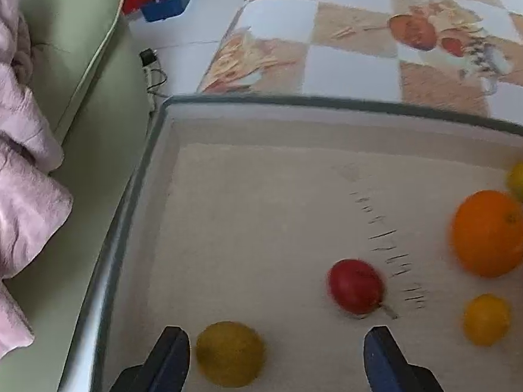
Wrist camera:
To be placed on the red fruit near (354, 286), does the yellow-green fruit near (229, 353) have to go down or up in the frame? up
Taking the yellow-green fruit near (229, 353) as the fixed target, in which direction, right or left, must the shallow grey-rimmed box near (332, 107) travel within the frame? left
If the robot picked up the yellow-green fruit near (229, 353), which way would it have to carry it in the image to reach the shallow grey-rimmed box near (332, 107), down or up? up
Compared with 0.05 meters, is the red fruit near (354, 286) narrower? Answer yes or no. yes
